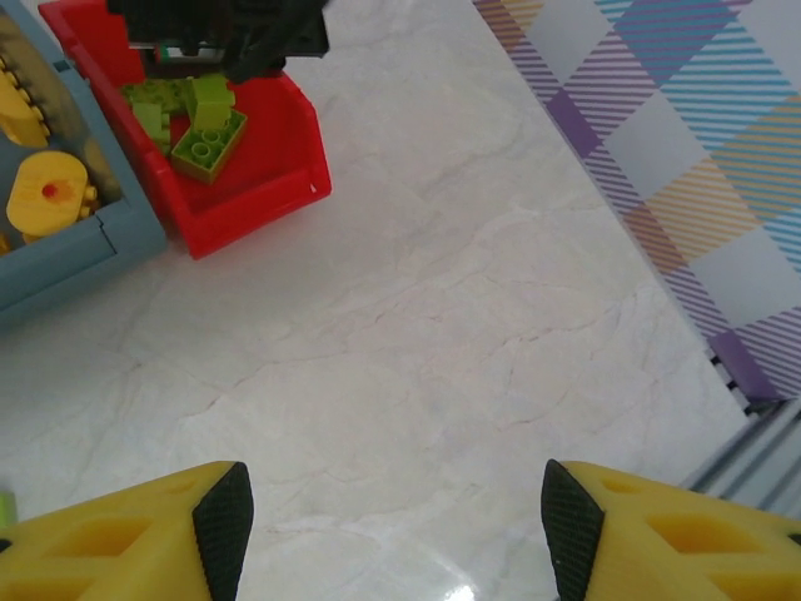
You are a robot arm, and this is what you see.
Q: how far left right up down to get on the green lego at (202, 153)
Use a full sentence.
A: The end effector points straight at the green lego at (202, 153) after shifting 0.147 m to the left and 0.010 m up.
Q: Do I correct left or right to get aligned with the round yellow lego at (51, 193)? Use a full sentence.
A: The lateral correction needed for the round yellow lego at (51, 193) is to the left.
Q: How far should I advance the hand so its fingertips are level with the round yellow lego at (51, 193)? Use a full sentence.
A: Only counting the approach direction, the round yellow lego at (51, 193) is forward of the fingertip plane by 0.243 m.
